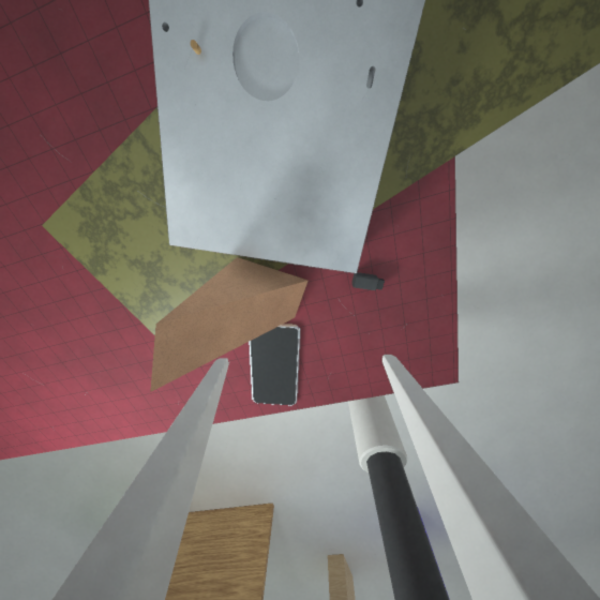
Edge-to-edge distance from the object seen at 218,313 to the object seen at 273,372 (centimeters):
1.1cm
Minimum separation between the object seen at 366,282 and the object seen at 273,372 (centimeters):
10.1cm
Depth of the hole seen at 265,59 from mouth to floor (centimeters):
0.5cm
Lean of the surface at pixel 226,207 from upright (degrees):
90°
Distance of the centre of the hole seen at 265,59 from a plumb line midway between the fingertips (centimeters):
16.4cm
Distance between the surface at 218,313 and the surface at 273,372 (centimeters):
21.6cm
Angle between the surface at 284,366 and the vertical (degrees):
90°
